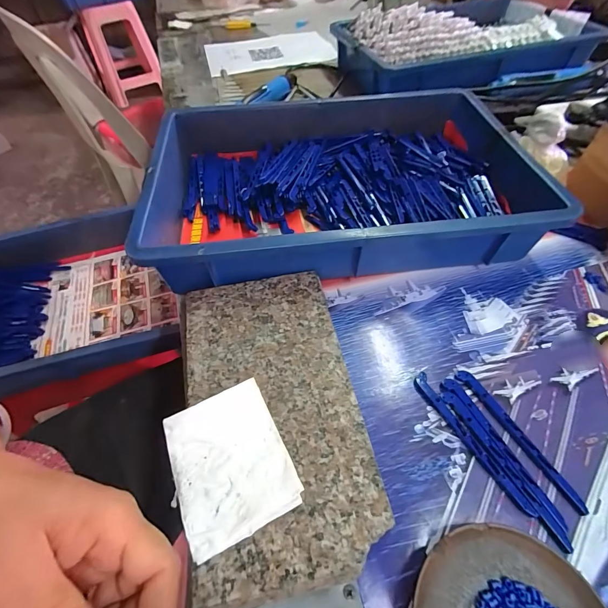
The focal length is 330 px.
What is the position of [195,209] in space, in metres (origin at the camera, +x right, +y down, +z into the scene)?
(-0.142, -0.124, 0.427)

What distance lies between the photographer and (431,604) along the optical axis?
196mm

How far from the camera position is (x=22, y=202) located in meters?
1.618

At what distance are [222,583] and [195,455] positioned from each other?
0.254 ft

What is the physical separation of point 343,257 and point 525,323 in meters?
0.196

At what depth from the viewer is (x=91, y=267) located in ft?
1.986

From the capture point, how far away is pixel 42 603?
0.138 metres

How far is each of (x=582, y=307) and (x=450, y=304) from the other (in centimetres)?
13.1

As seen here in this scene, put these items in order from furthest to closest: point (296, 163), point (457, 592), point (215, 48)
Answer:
point (215, 48)
point (296, 163)
point (457, 592)

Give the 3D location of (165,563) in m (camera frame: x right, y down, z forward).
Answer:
(-0.069, 0.130, 0.163)

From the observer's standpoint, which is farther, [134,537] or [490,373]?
[490,373]

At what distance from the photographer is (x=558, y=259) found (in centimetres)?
37.6

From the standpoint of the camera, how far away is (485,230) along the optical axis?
1.002 feet

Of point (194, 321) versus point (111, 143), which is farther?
point (111, 143)

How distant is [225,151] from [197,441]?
17.27 inches

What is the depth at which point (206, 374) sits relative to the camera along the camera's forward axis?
10.84 inches

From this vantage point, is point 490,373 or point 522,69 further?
point 522,69

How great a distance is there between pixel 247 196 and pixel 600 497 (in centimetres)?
43.9

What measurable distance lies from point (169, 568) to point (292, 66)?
89.5 cm

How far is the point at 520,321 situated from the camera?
32.9 centimetres

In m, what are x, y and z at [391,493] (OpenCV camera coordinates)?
(0.065, 0.140, 0.241)

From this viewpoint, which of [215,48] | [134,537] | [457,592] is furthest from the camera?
[215,48]

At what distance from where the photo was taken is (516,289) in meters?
0.353
